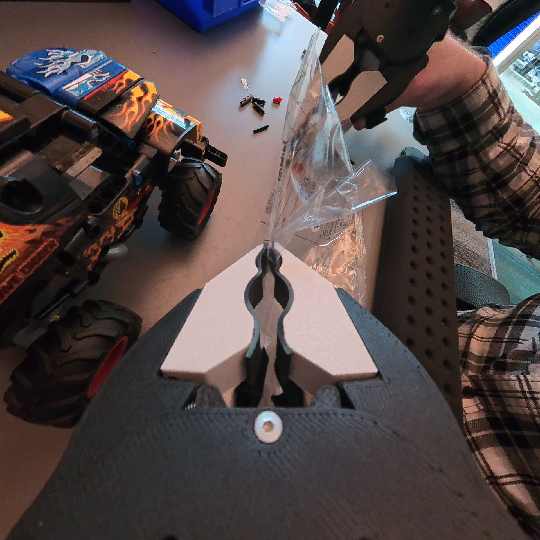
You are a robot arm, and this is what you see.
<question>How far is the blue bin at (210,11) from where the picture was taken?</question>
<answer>26.1 centimeters</answer>
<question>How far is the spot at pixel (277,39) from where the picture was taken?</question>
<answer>35.3 centimeters</answer>
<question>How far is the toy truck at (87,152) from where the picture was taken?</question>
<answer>9.6 centimeters</answer>
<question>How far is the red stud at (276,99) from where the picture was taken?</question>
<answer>28.8 centimeters</answer>
